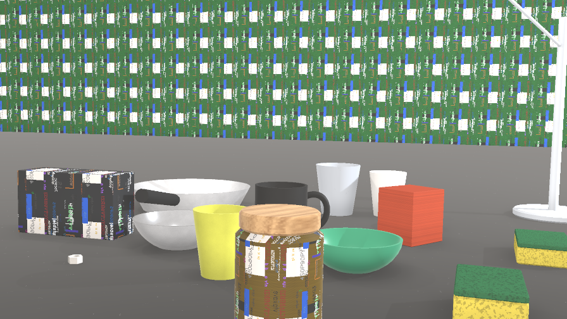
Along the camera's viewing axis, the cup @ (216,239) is 67.7 centimetres out.
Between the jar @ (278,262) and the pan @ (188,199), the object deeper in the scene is the pan.
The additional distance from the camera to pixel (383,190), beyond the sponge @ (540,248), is 13.8 centimetres.
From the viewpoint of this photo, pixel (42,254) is 79.0 centimetres away.
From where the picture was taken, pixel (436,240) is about 91.3 centimetres away.
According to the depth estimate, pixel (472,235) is 96.8 centimetres from the camera.
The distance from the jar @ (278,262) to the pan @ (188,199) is 64.7 centimetres.
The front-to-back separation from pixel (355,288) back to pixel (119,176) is 22.5 centimetres.
